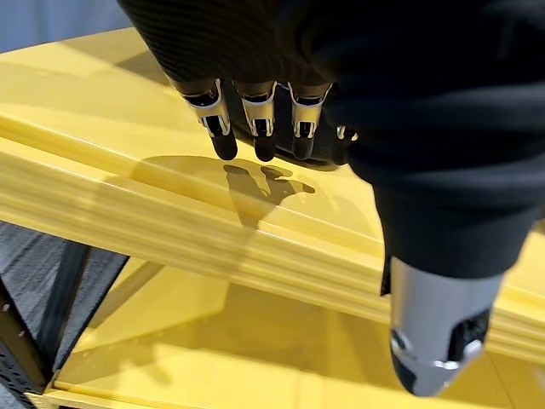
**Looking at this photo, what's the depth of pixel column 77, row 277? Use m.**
Around 0.376 meters.

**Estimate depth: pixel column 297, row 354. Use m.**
Around 0.419 meters.

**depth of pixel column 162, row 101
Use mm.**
Around 187 millimeters.

